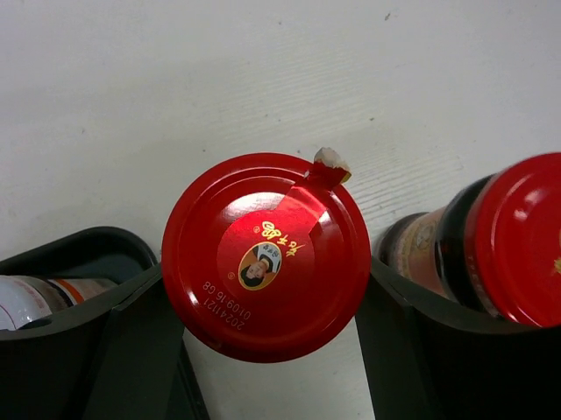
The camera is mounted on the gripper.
Estimate depth: the round red lid @ (264, 246). Measure in inches. Just the number.
4.1
Depth estimate for the white bench @ (264, 71), please. Measure in inches. Just the number.
10.5
In terms of distance from the camera, does the black rectangular tray @ (80, 246) exceed the surface at (45, 103)?
No.
The surface at (532, 322) — depth, in inches? Just the number.
4.0
Who's farther from the camera here, the surface at (56, 110) or the surface at (209, 304)?
surface at (56, 110)
